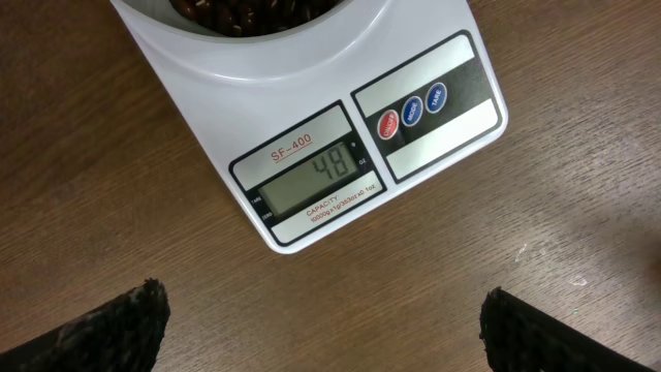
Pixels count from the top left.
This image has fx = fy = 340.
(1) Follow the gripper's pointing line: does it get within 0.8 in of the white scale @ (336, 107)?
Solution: no
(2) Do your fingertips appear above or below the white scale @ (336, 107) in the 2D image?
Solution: The fingertips appear below the white scale @ (336, 107) in the 2D image.
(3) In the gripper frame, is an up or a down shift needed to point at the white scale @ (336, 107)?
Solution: The gripper should go up.
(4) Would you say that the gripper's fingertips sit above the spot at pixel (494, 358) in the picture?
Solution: Yes.
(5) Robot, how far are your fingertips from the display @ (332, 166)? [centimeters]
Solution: About 9.6 cm straight-line.
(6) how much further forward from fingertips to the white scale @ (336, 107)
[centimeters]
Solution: Close to 10.1 cm.
